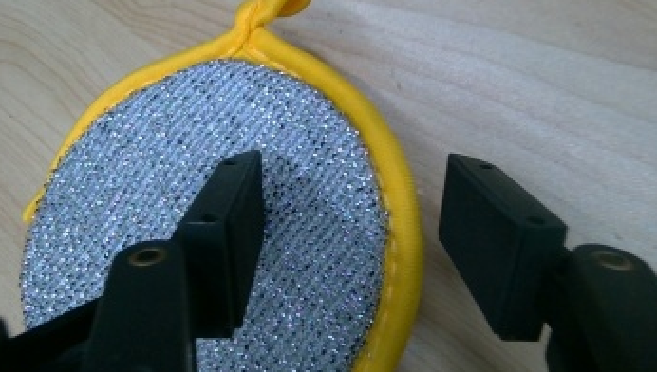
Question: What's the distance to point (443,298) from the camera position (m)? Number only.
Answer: 0.121

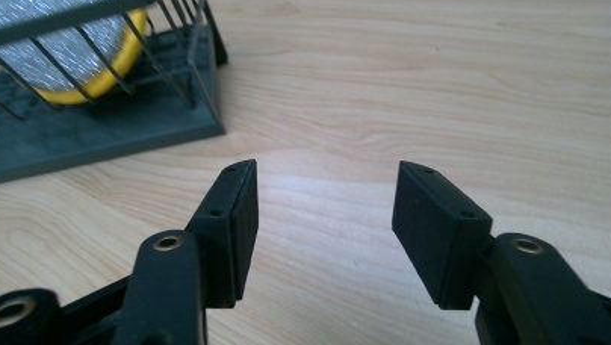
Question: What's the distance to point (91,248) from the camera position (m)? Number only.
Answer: 0.202

